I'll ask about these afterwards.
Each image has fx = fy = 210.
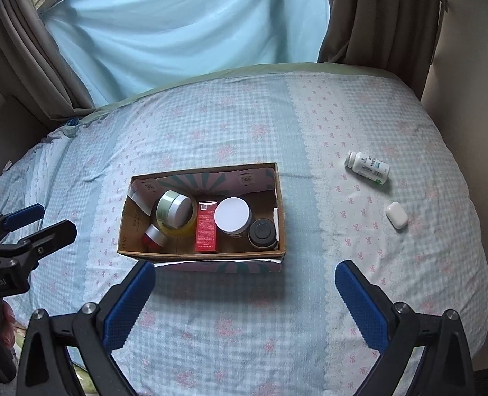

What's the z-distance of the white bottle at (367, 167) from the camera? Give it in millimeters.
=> 401
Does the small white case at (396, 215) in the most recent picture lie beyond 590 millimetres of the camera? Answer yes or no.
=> No
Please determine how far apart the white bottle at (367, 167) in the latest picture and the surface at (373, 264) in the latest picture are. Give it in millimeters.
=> 207
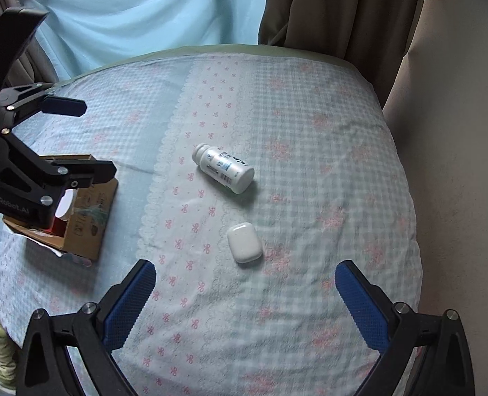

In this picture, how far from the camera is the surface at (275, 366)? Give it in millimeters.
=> 229
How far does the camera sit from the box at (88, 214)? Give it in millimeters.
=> 284
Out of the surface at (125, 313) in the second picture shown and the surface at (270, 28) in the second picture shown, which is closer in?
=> surface at (125, 313) in the second picture shown
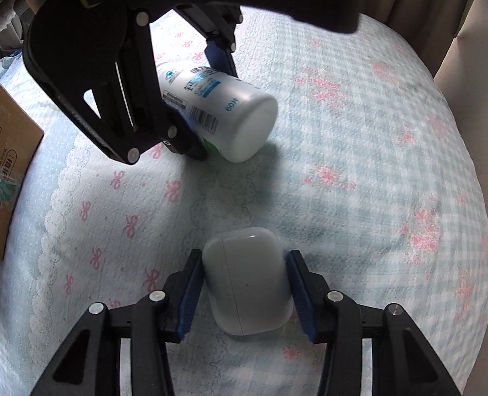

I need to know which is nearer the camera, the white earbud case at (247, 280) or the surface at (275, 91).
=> white earbud case at (247, 280)
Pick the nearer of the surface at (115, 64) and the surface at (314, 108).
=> surface at (115, 64)
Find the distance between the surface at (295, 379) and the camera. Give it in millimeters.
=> 92
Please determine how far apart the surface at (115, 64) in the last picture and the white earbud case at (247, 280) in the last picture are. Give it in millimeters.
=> 109
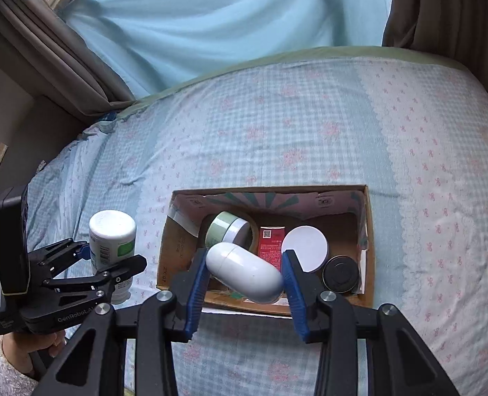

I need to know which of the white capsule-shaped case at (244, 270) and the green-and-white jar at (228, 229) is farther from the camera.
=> green-and-white jar
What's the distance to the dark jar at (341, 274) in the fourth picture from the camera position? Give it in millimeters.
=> 256
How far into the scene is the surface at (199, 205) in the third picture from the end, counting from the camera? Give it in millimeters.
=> 345
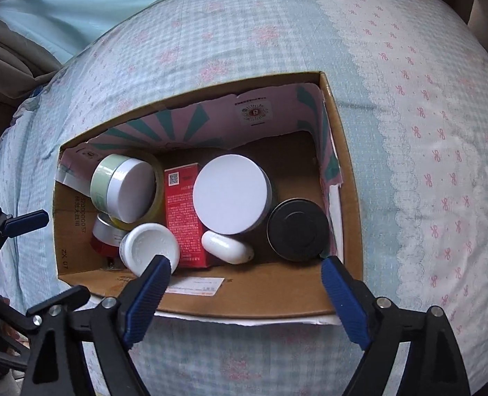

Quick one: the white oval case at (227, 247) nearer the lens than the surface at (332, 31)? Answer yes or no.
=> Yes
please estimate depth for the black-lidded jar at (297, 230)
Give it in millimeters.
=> 165
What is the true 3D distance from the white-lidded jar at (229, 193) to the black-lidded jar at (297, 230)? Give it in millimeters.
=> 62
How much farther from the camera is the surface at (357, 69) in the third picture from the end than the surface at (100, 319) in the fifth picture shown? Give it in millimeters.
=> 128
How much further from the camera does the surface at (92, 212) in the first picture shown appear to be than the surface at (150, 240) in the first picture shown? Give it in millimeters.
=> 123
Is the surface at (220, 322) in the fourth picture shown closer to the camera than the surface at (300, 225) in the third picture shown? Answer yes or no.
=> No
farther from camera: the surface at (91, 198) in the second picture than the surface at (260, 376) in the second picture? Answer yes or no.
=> Yes
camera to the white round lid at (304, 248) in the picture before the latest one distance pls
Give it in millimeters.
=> 283
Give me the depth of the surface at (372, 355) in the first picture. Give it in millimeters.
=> 260
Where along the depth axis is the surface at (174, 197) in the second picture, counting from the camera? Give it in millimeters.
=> 353
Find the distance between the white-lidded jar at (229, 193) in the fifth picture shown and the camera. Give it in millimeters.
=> 174
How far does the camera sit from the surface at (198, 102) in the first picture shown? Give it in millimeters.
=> 628
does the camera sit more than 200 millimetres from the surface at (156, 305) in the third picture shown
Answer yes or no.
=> No
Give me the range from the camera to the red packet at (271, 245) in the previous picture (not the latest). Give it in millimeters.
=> 318
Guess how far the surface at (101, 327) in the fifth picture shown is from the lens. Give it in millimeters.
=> 56
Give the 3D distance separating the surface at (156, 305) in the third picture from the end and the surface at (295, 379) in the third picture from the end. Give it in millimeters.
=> 100
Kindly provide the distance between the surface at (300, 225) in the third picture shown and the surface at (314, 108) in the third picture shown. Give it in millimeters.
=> 101
